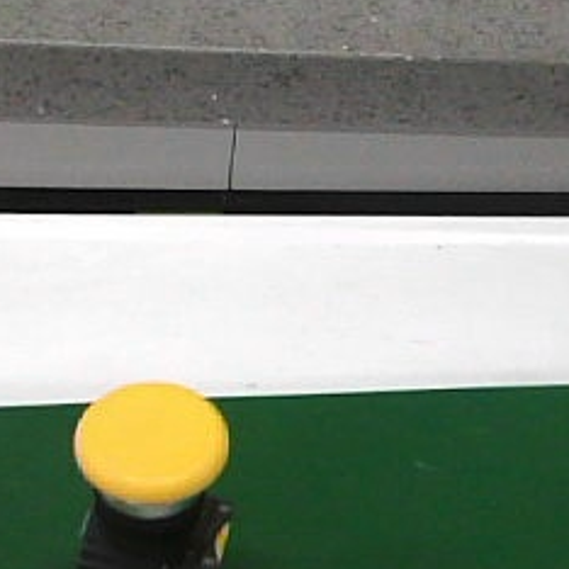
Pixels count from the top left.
Query: What is the position of the pale yellow button in cm, measured from the camera along the axes x forward, y left, z up?
Result: [29.0, 3.3, -3.7]
